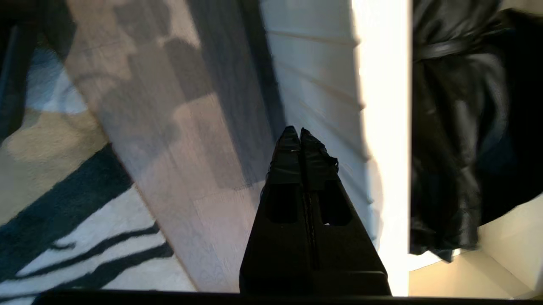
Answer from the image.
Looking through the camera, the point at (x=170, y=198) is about 56 cm away.
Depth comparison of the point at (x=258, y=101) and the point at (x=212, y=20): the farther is the point at (x=258, y=101).
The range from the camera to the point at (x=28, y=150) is 45 cm.
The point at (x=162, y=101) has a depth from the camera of 48 cm.
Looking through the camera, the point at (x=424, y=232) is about 17 cm away.
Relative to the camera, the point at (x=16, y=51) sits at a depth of 23 cm.
